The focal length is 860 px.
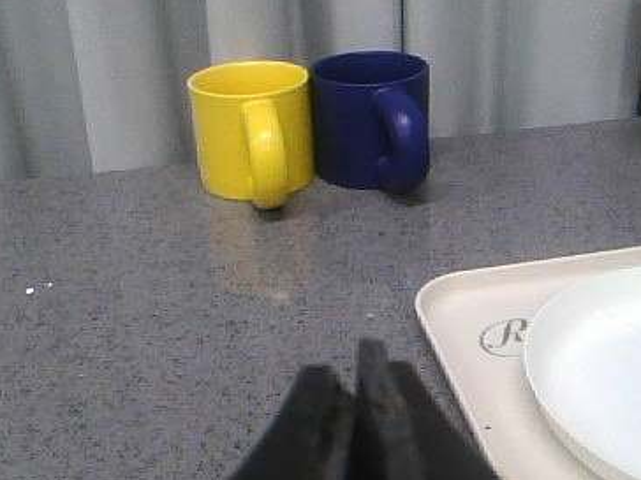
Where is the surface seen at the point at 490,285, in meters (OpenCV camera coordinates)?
(0.098, 0.026, 0.495)

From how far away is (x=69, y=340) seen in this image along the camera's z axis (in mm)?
482

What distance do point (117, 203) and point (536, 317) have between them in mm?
338

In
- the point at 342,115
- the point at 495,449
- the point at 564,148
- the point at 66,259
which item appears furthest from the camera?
the point at 564,148

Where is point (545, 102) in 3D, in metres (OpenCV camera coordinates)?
(0.191, -0.117, 0.725)

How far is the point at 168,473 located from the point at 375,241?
23.1 centimetres

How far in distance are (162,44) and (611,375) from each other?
43.3 centimetres

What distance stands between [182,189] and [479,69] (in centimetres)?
26.4

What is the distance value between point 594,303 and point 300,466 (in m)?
0.397

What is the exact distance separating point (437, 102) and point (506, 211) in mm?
153

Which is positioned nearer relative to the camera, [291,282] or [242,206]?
[291,282]

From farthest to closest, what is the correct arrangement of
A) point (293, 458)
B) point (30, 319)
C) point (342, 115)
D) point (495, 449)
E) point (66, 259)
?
1. point (342, 115)
2. point (66, 259)
3. point (30, 319)
4. point (495, 449)
5. point (293, 458)

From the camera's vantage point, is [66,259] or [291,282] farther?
[66,259]

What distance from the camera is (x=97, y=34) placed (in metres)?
0.649

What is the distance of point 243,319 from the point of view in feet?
1.601

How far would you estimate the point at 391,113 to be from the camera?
582 millimetres

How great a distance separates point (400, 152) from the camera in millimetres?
580

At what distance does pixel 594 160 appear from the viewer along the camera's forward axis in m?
0.655

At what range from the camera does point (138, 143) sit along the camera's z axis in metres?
0.696

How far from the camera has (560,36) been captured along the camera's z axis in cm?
69.8

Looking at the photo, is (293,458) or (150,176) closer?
(293,458)

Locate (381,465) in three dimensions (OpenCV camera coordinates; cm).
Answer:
(0.7, 2.4, 9.3)

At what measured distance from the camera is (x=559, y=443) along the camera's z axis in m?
0.380
